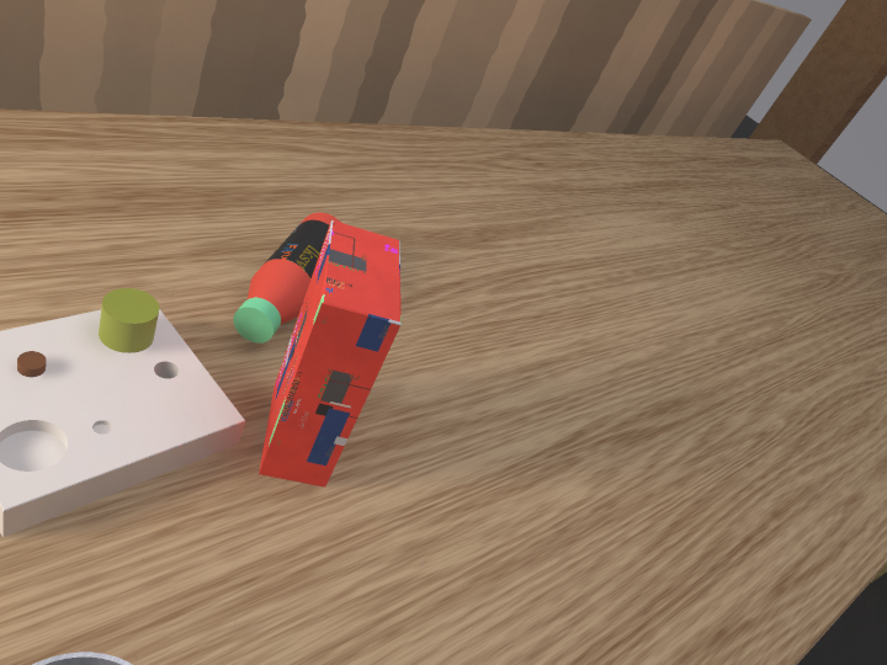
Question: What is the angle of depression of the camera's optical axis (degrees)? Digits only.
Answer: 36

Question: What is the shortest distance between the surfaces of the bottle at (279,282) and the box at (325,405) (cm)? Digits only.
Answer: 3

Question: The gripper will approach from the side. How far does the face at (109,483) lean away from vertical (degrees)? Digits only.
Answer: 0

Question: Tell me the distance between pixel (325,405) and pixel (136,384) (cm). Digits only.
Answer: 12

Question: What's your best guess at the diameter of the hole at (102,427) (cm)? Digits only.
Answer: 1

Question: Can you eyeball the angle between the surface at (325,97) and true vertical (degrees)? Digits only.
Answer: 0

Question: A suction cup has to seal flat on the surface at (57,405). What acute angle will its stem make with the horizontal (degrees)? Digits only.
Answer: 90

